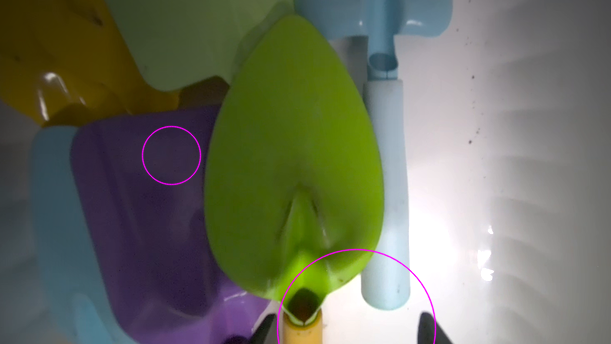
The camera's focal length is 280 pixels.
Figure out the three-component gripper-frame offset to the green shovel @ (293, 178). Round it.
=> The move is 2 cm left, 4 cm up and 2 cm forward.
